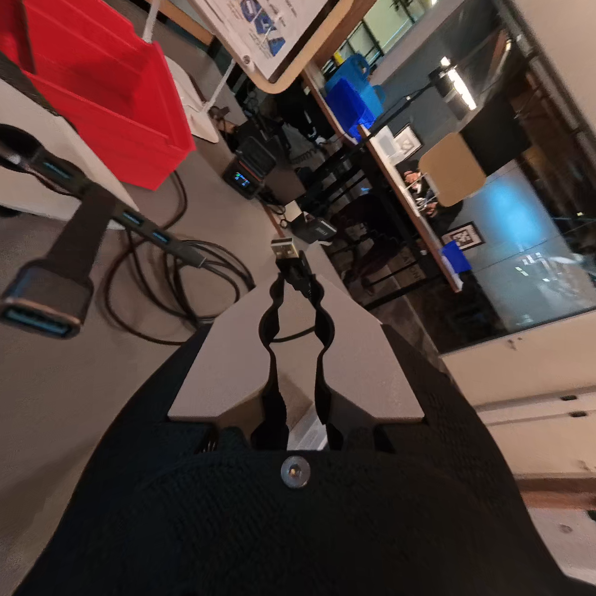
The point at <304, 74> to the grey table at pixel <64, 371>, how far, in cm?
208.7 centimeters.
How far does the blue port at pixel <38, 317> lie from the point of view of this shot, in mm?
77 millimeters.
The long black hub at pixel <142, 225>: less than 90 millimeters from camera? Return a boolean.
False
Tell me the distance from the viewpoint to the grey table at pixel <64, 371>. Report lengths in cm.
22.4 centimeters.
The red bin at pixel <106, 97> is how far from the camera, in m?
0.391 meters.
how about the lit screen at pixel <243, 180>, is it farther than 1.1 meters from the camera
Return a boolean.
False
